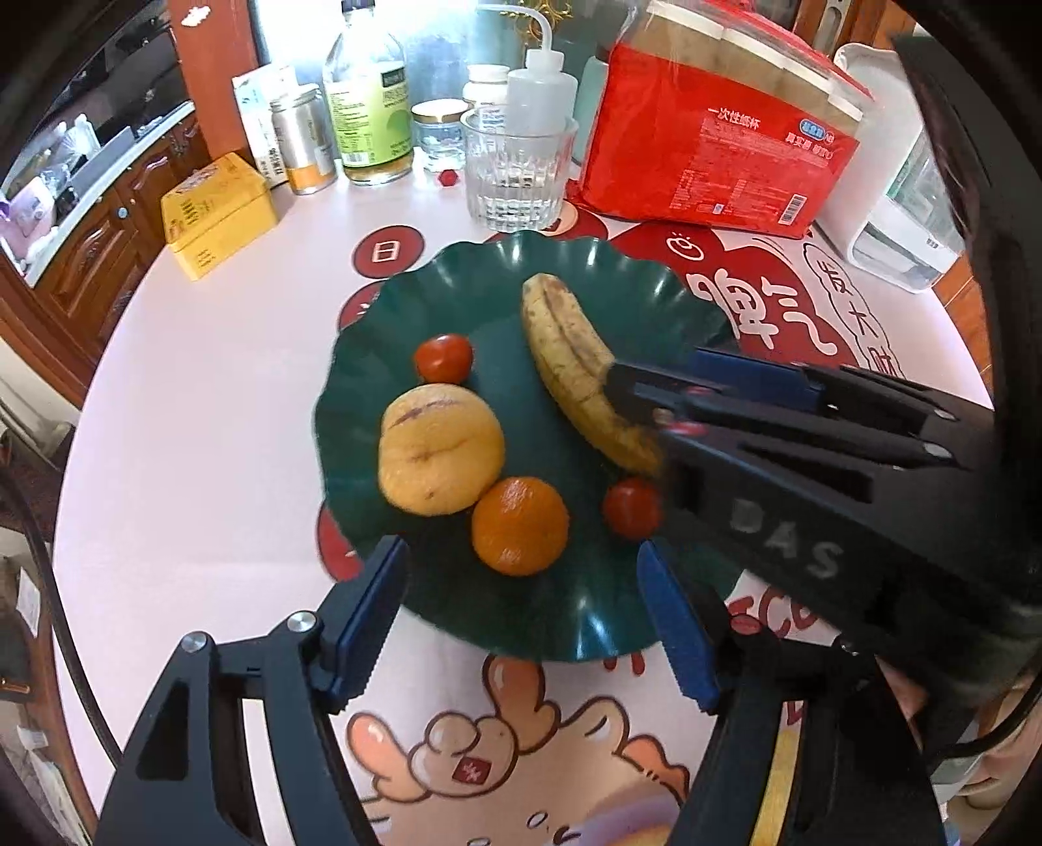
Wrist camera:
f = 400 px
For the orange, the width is 3.8cm.
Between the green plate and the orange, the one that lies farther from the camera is the green plate.
